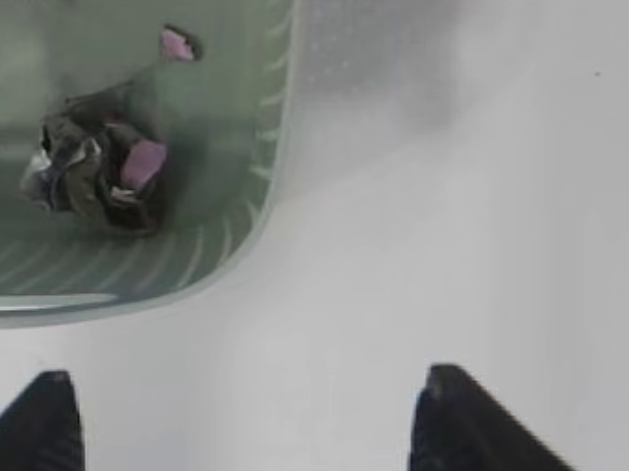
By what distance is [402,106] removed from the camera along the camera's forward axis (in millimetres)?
292

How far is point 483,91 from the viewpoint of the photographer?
0.956 ft

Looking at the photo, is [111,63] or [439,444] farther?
[111,63]

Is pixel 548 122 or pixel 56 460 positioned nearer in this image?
pixel 56 460

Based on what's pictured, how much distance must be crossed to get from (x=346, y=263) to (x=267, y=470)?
71 millimetres

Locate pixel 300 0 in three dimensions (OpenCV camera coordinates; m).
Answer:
(-0.003, -0.051, 0.197)

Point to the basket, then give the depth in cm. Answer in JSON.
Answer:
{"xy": [272, 15], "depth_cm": 27.7}

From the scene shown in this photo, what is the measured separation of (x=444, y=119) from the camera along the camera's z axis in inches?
11.49

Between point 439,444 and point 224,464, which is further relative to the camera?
point 224,464

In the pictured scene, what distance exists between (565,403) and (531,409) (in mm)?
10

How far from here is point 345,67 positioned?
0.29 metres

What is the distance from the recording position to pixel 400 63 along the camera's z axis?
29.2 cm

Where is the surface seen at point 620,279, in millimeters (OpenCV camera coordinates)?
(95, 14, 293)

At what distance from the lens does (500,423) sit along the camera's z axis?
0.336 ft

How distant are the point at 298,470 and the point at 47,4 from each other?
0.562ft

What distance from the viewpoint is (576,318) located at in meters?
0.29

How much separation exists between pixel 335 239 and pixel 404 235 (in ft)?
0.07

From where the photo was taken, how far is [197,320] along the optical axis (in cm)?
29.3
